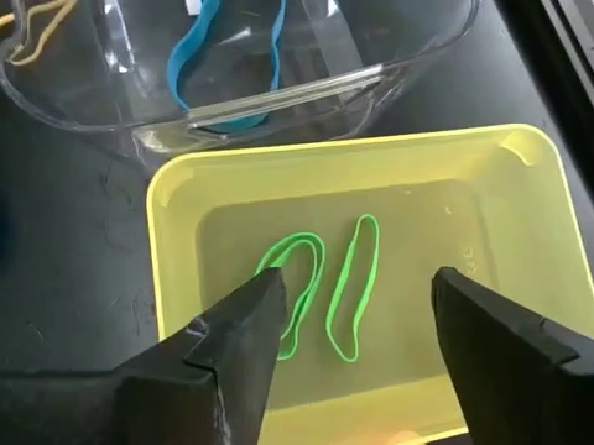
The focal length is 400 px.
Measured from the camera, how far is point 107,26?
9.96 inches

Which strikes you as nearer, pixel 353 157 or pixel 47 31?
pixel 353 157

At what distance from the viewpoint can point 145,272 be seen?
227 mm

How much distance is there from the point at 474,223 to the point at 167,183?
0.180 meters

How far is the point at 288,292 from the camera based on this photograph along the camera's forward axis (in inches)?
8.94

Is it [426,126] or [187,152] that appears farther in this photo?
[426,126]

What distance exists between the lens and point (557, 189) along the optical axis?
18.8 cm

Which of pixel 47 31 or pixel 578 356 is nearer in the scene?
pixel 578 356

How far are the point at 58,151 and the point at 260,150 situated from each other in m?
0.133

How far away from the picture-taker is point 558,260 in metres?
0.182

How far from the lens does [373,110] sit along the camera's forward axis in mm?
260

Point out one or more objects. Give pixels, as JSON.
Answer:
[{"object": "blue band", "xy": [220, 61]}]

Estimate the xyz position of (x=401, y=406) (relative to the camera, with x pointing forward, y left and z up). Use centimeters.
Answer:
(19.9, -5.3, -9.3)

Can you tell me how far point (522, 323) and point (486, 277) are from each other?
180 millimetres

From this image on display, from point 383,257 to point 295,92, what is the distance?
0.126m

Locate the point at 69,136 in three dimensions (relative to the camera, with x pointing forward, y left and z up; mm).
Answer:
(238, 129, 49)

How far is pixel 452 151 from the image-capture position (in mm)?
207

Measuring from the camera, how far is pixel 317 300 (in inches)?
8.95
